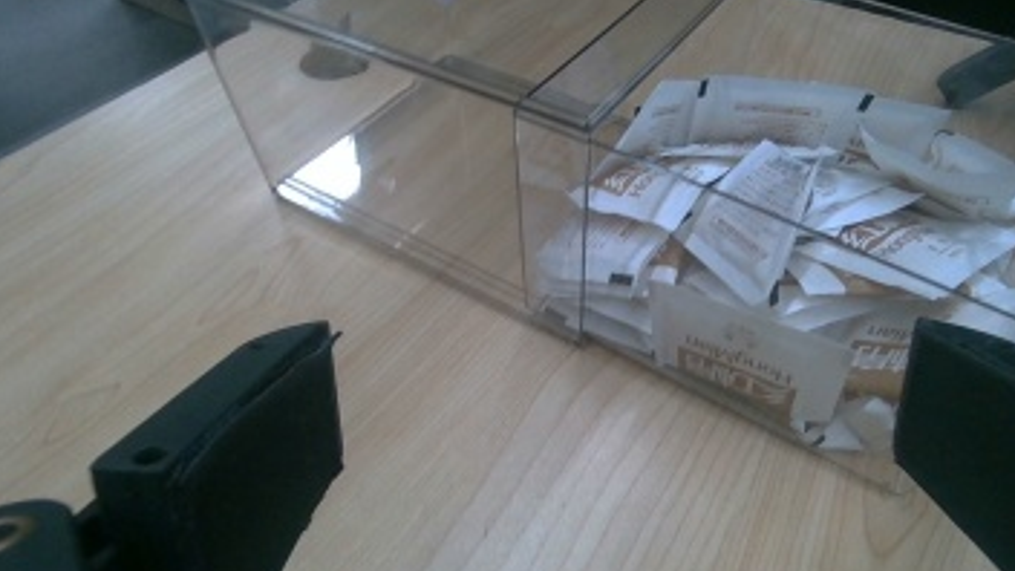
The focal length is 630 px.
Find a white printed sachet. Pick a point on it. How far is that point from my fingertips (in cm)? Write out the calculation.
Where the fingertips would meet: pixel (601, 353), depth ≈ 11.4 cm
White printed sachet: pixel (779, 364), depth ≈ 20.9 cm
Ahead = object depth - fingertip depth = 20.9 - 11.4 = 9.5 cm
Right of the fingertips ≈ 6.8 cm
Down from the fingertips ≈ 1.0 cm
Total distance = sqrt(ahead^2 + right^2 + down^2) = sqrt(9.5^2 + 6.8^2 + 1.0^2) = 11.7 cm
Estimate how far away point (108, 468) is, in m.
0.058
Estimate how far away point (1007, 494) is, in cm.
7.7
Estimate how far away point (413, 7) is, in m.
0.390
